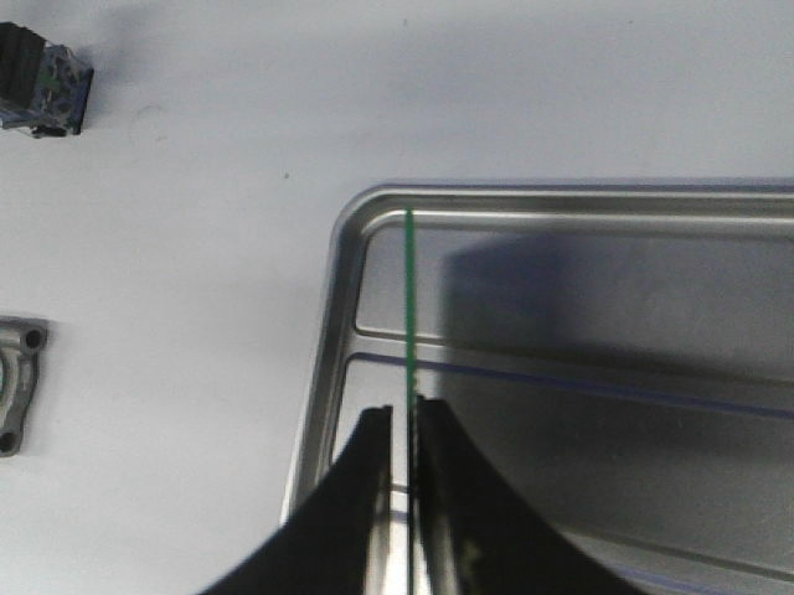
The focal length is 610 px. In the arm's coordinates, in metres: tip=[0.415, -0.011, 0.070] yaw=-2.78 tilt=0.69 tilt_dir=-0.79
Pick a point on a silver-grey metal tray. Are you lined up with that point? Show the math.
Silver-grey metal tray: at (604, 335)
Going straight down, the gripper lands at: (481, 449)
Gap right in the picture ≈ 0.037 m
Gap up in the picture ≈ 0.029 m
Picture right, in the arm's axes = (cos(yaw), sin(yaw)) = (cos(-2.78), sin(-2.78)) = (-0.935, -0.354)
Picture up, in the arm's axes = (-sin(yaw), cos(yaw)) = (0.354, -0.935)
Move = gap right × picture right + gap up × picture up = 0.037 × (-0.935, -0.354) + 0.029 × (0.354, -0.935) = (-0.024, -0.040) m
Target = tip + move = (0.415, -0.011) + (-0.024, -0.040) = (0.391, -0.051) m
Distance to move = √((-0.024)² + (-0.040)²) = 0.047 m
Lined up (within 0.02 m)? 0.047 ≥ 0.02, so no
